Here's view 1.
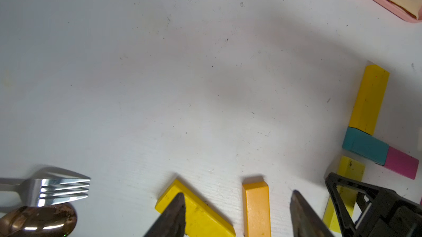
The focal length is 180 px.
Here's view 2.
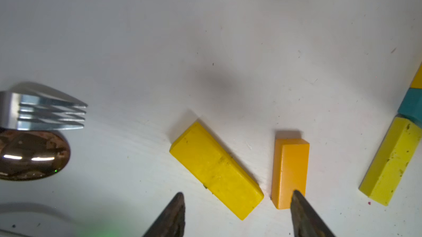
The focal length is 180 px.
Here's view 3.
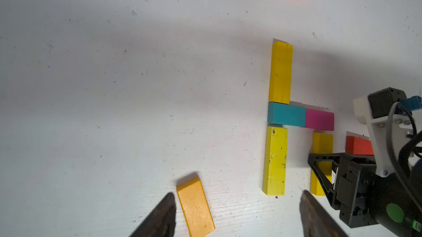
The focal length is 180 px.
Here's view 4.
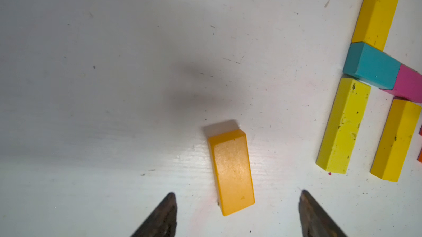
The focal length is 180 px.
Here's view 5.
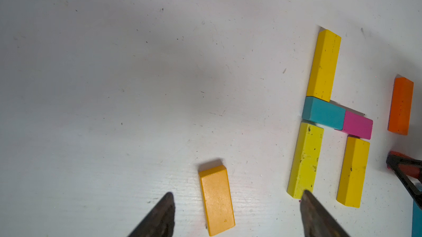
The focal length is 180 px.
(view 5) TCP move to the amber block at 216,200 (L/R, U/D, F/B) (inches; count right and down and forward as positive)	(-0.8, 3.3, 2.2)
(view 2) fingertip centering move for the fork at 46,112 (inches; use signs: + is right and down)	(-5.5, -0.8)
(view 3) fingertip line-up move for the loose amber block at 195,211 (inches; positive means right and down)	(-1.9, 4.6)
